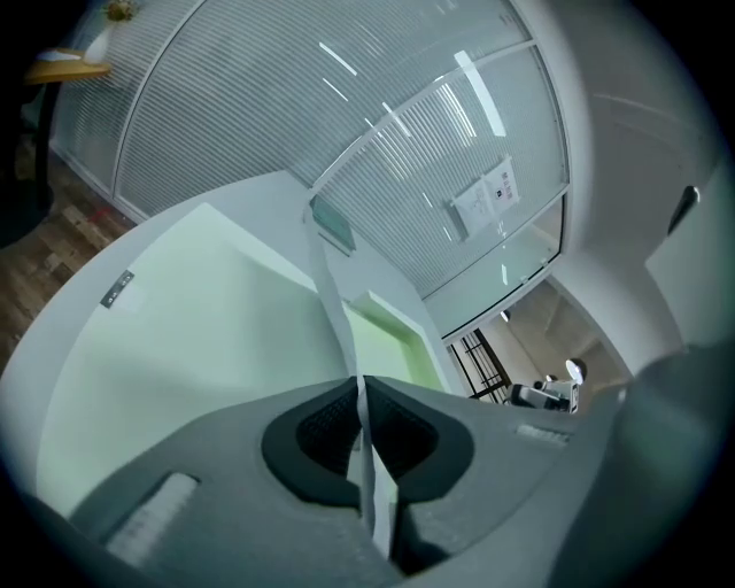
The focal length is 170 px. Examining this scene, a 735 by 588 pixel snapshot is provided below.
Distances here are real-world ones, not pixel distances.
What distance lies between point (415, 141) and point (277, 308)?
0.892m

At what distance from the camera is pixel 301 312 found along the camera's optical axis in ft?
0.762

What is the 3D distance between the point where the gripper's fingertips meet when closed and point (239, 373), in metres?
0.120

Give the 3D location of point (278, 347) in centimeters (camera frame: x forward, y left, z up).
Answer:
(17.3, 9.5, -6.0)

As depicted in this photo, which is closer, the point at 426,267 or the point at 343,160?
the point at 343,160

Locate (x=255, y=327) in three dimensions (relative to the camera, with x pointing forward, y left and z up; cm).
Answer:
(16.3, 11.6, -3.7)

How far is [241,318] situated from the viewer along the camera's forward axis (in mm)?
155

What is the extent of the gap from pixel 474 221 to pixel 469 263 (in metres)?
0.355

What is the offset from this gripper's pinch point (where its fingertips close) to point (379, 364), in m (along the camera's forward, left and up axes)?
(0.192, -0.018, -0.078)

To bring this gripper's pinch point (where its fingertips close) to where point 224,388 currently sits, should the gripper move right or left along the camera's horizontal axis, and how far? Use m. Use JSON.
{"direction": "left", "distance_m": 0.121}

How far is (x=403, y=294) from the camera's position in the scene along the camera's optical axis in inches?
31.30

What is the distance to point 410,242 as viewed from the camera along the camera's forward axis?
39.19 inches

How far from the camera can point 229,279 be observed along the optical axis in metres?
0.165

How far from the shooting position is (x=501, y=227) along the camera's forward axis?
3.320 ft

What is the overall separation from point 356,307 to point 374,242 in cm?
68.9

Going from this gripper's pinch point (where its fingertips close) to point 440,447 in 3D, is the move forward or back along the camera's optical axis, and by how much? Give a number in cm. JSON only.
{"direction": "back", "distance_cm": 6.4}

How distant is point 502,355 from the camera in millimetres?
4668

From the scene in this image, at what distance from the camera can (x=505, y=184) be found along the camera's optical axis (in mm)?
787

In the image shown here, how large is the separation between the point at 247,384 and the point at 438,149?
1039 mm

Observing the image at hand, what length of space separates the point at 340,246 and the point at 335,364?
0.367 meters

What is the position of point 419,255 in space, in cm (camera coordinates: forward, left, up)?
(107.0, -34.8, 24.0)

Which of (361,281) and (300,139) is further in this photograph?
(300,139)

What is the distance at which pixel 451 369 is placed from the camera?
26.43 inches

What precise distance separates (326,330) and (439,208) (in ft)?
3.087

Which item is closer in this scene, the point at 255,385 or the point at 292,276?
the point at 255,385

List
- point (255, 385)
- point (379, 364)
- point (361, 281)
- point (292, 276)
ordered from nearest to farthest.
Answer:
point (255, 385) → point (292, 276) → point (379, 364) → point (361, 281)

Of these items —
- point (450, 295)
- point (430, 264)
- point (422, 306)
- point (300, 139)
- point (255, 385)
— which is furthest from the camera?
point (450, 295)
